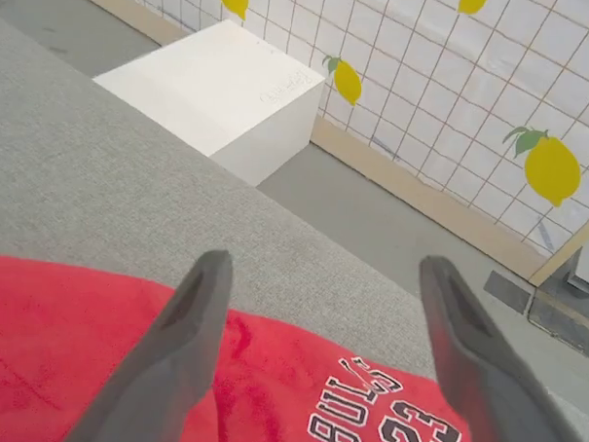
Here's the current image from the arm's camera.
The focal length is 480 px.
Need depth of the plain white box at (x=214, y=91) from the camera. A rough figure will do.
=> 73 cm.
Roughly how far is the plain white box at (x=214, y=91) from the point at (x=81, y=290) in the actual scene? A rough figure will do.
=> 56 cm.
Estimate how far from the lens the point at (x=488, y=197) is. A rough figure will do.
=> 74 cm.
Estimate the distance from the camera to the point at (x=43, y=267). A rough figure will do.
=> 23 cm.
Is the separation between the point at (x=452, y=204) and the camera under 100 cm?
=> Yes.
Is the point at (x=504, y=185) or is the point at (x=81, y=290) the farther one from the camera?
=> The point at (x=504, y=185).
